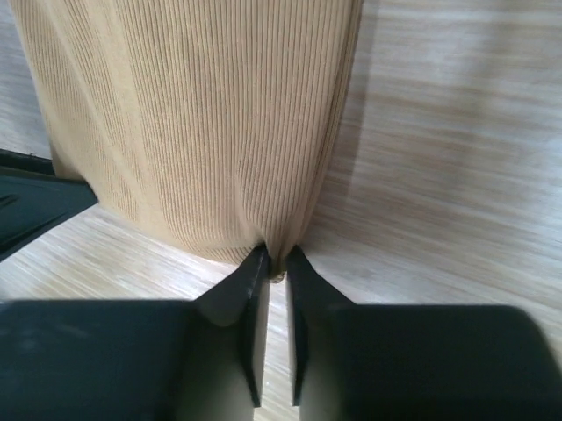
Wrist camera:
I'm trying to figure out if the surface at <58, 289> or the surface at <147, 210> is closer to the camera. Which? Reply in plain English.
The closer one is the surface at <147, 210>.

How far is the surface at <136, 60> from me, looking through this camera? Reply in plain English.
It's about 5.2 inches away.

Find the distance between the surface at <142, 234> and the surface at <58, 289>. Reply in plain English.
About 7.0 inches apart.

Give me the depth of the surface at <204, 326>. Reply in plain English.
That's 1.7 inches.

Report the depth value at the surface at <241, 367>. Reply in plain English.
The camera is 2.5 inches from the surface at <241, 367>.

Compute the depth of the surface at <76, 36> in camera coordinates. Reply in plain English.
5.6 inches, roughly.

